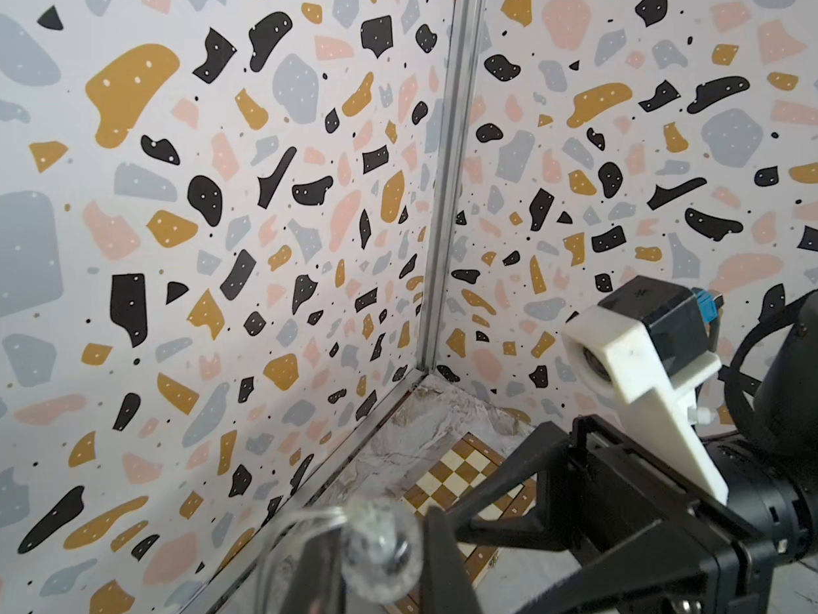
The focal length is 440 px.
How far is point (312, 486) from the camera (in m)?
0.606
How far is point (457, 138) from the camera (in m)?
0.646
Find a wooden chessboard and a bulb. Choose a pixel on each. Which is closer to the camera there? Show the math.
Wooden chessboard: pixel (470, 462), depth ≈ 60.7 cm
Bulb: pixel (383, 541), depth ≈ 7.9 cm
Depths: 7.9 < 60.7
Closer: bulb
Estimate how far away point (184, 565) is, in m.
0.475
